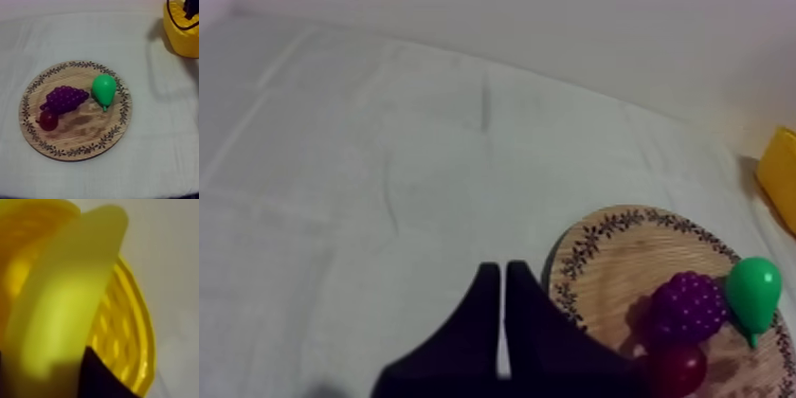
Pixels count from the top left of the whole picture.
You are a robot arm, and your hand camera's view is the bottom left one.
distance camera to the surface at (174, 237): 247 millimeters.
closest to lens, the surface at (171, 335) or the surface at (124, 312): The surface at (124, 312).
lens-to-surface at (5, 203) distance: 252 millimeters.
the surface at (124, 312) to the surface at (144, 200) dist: 91 millimeters.
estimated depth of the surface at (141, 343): 234 millimeters.
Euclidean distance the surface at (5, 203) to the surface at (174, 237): 145 millimeters.
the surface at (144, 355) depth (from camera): 235 millimeters.
